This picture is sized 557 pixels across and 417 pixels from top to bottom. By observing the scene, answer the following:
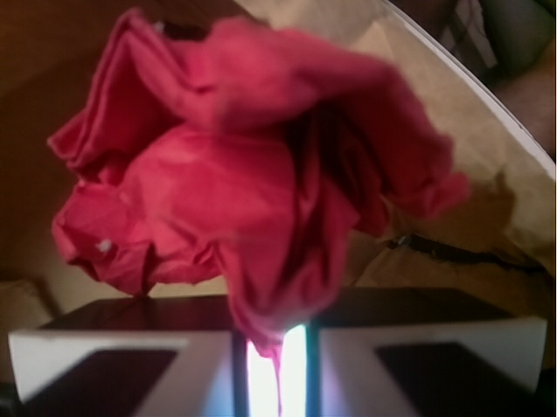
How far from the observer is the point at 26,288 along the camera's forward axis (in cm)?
16.7

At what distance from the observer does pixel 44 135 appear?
0.158 m

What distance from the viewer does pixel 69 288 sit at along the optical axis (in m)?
0.168

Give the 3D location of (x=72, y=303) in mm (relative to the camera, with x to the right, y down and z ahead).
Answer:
(-116, 55, 167)

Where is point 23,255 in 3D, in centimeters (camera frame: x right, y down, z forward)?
(-15.1, 2.7, 16.8)

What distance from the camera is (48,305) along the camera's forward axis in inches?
6.55

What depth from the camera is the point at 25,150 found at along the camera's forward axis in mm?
156

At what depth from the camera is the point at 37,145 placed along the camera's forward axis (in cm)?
15.8

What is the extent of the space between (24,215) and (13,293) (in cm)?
5.0

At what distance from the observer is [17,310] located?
16.5 centimetres

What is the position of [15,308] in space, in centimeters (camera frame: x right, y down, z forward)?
(-15.6, 6.0, 16.5)

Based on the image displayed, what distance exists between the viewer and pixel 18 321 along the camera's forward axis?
0.538 ft

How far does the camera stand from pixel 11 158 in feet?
0.502
